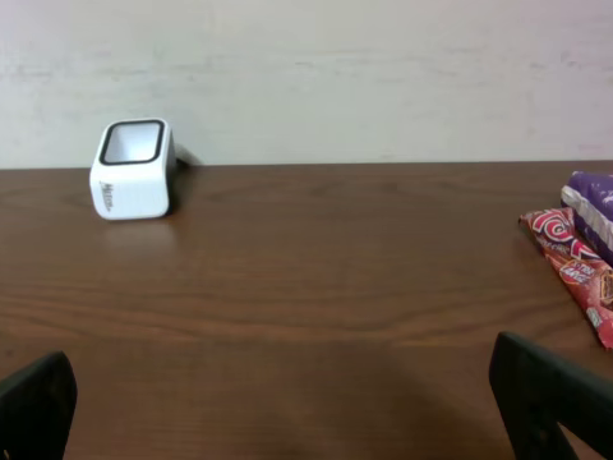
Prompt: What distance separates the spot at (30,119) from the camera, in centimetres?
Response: 58.0 cm

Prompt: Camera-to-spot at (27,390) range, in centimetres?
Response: 7.5 cm

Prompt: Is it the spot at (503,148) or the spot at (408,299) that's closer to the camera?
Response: the spot at (408,299)

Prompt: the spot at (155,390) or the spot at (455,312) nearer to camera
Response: the spot at (155,390)

